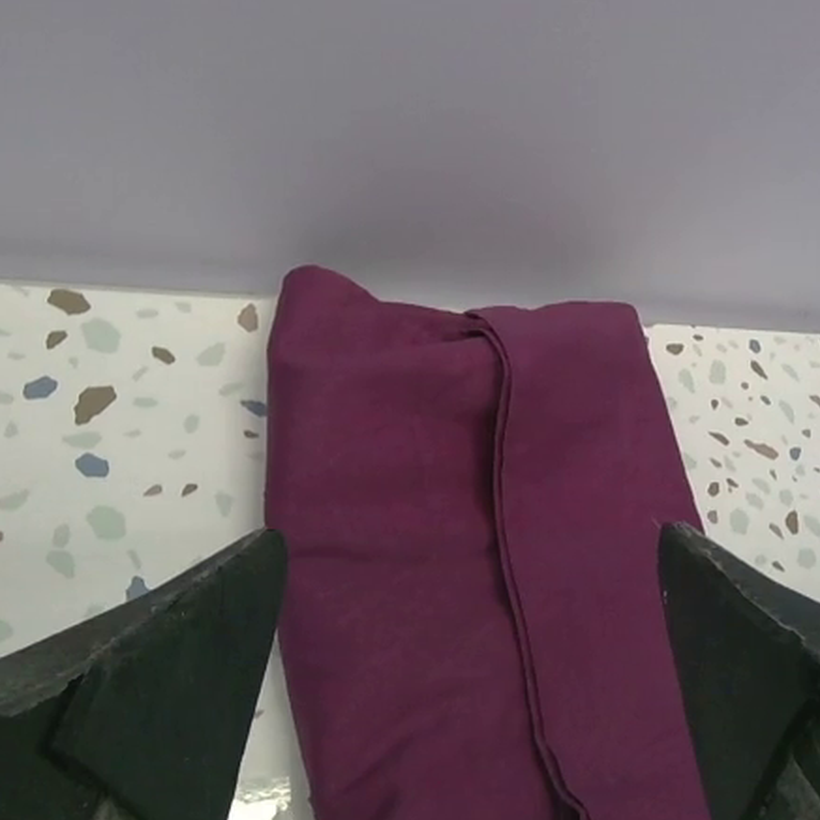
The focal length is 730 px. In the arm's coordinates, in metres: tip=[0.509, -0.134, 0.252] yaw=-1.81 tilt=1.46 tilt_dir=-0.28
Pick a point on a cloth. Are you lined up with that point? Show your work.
Cloth: pixel (477, 483)
Spot straight below the gripper: (309, 737)
Offset right in the image ≈ 0.069 m
Offset up in the image ≈ 0.133 m
Image right, in the arm's axes = (cos(yaw), sin(yaw)) = (cos(-1.81), sin(-1.81)) = (-0.237, -0.972)
Image up, in the arm's axes = (-sin(yaw), cos(yaw)) = (0.972, -0.237)
Move = offset right × image right + offset up × image up = 0.069 × (-0.237, -0.972) + 0.133 × (0.972, -0.237) = (0.113, -0.099) m
Target = tip + move = (0.509, -0.134) + (0.113, -0.099) = (0.622, -0.233) m
Length of the move = √(0.113² + (-0.099)²) = 0.150 m
Lined up (within 0.02 m)? 0.150 ≥ 0.02, so no
